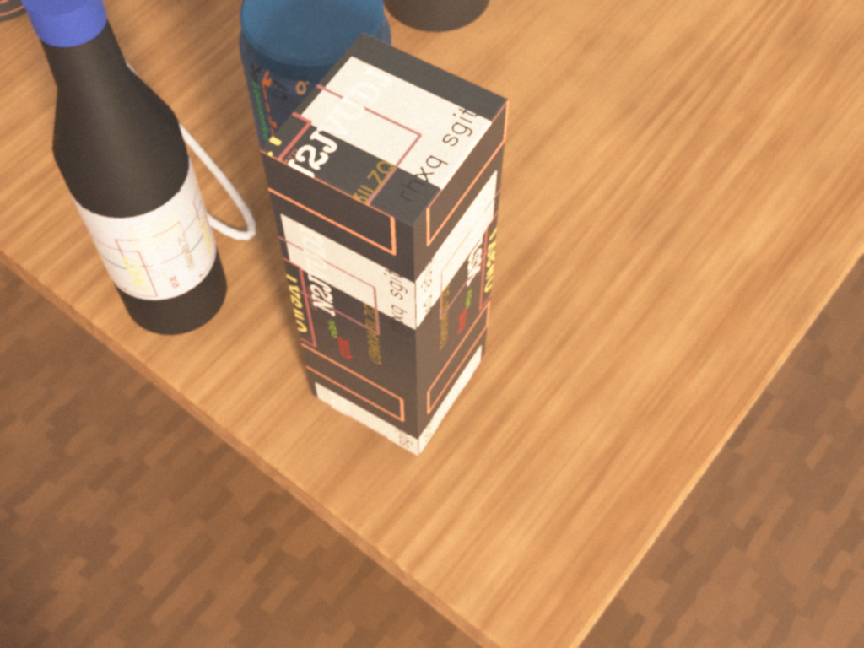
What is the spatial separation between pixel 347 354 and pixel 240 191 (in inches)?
7.45

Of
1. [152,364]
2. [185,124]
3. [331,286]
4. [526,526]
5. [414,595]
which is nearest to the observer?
[331,286]

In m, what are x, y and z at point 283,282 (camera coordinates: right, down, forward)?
(-0.087, -0.024, 0.637)

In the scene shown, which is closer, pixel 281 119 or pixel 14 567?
pixel 281 119

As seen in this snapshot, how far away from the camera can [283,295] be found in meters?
0.632

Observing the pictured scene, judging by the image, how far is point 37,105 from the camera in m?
0.702

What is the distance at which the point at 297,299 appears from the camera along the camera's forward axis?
506 mm

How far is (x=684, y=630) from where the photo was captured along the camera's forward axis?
54.00 inches

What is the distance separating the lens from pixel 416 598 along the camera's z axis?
4.563ft

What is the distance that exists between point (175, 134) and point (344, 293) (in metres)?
0.118

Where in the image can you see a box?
(390, 234)

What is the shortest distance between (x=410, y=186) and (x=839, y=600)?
3.906 ft

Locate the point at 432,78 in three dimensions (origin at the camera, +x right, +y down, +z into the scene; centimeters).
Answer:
(0.0, -9.7, 43.0)

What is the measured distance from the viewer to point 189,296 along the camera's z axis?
59.2 centimetres

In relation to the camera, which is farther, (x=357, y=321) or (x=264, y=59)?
(x=264, y=59)

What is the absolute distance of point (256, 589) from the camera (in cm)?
139.6

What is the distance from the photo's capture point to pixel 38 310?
1.599 m

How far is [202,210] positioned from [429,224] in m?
0.194
